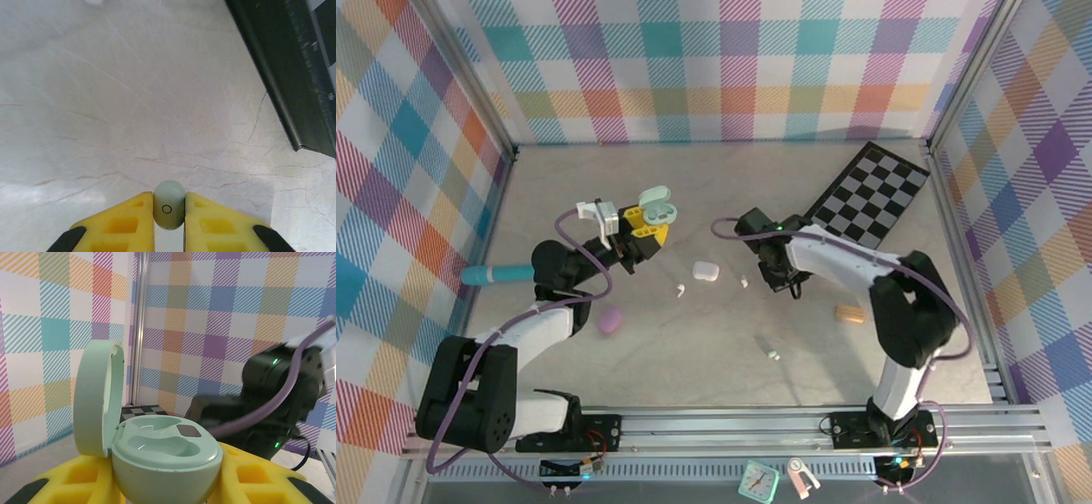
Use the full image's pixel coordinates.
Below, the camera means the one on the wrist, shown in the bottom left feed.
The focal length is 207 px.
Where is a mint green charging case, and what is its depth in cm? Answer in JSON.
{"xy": [164, 457], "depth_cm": 5.9}
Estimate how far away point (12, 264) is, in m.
0.45
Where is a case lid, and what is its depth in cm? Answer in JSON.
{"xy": [97, 404], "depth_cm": 5.8}
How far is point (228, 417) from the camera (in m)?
0.23
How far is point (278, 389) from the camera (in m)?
0.22
